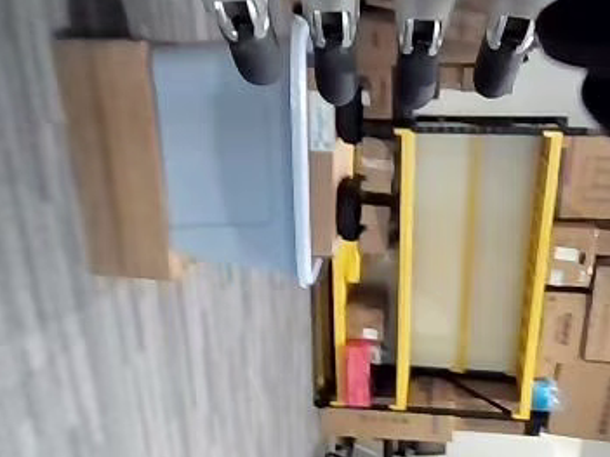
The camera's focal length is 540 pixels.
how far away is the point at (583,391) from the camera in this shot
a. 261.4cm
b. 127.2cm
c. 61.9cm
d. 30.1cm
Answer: a. 261.4cm
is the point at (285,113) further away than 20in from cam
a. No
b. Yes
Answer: b. Yes
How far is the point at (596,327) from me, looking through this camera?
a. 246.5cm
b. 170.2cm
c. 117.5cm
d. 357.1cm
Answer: a. 246.5cm
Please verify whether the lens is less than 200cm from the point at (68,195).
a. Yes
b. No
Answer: a. Yes
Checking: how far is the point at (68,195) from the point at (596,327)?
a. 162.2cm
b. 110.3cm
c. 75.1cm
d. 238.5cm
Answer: d. 238.5cm
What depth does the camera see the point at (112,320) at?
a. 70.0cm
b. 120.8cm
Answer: b. 120.8cm
